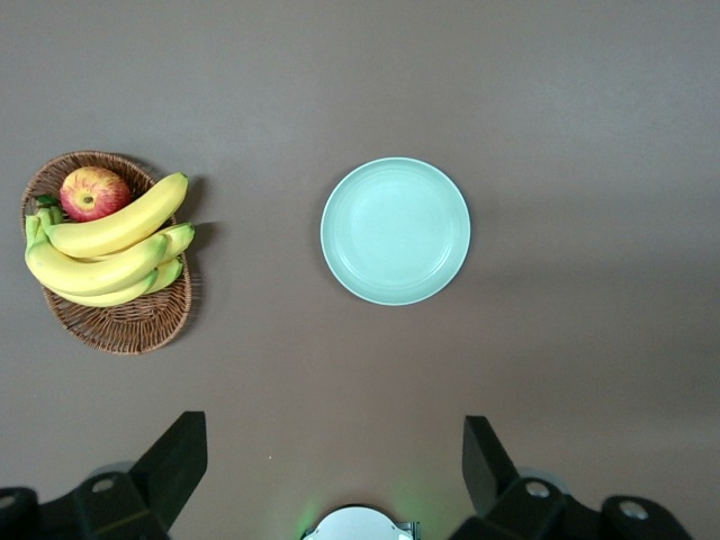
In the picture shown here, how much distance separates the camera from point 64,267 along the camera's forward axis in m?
0.514

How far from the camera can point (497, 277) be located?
62.1cm

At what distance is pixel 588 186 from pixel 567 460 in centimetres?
43.4

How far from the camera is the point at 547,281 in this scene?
62.3 cm

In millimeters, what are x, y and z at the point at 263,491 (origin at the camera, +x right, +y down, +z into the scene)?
(-164, 356, 713)

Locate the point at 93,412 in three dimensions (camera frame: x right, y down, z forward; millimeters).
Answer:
(-422, 215, 676)

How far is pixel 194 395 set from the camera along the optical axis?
668mm

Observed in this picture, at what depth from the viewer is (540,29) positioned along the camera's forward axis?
21.29 inches

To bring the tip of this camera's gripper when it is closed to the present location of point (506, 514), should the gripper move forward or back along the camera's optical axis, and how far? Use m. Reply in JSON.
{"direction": "back", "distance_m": 0.071}

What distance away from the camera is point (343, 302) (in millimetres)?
630

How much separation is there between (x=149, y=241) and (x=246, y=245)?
0.130 meters

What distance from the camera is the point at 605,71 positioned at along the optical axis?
553mm

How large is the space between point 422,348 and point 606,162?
360 mm

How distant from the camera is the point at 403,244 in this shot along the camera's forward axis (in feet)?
1.985

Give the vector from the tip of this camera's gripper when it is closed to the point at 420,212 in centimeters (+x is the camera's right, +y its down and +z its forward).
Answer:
(8.7, -14.8, 42.9)

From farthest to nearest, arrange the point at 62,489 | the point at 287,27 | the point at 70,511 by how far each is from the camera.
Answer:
the point at 62,489 → the point at 287,27 → the point at 70,511

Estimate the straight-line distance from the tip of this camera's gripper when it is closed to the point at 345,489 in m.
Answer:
0.620

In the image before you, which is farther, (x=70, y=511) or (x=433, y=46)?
(x=433, y=46)

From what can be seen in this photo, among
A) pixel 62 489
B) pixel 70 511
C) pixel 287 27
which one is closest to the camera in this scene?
pixel 70 511

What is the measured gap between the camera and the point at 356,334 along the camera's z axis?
25.31 inches

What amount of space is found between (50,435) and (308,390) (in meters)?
0.422

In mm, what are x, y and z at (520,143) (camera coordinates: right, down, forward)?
(208, -174, 576)

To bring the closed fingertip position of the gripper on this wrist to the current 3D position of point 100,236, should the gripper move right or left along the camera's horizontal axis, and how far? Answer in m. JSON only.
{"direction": "left", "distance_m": 0.302}

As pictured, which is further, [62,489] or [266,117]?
[62,489]

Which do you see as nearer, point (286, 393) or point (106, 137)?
point (106, 137)

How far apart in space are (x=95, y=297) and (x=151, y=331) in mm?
110

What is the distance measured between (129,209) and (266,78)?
0.773 feet
